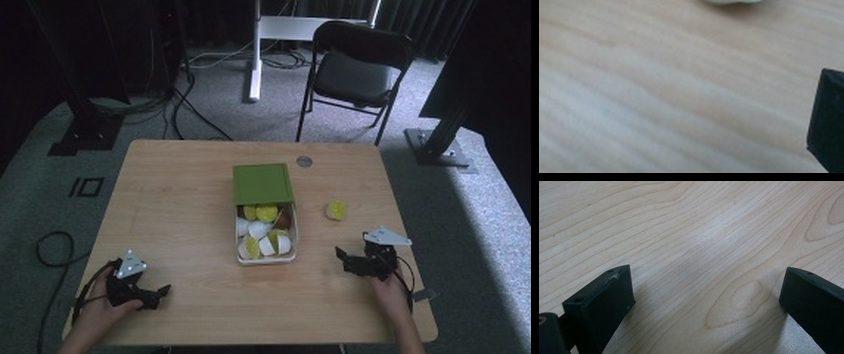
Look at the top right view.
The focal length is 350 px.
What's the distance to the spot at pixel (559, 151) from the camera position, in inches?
5.5 in
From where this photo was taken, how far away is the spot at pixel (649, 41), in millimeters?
180 mm
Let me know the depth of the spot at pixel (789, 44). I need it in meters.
0.190 m
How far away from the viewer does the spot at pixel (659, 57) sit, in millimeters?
175 mm
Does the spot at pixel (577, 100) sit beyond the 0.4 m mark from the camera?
no
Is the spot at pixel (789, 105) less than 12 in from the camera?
yes
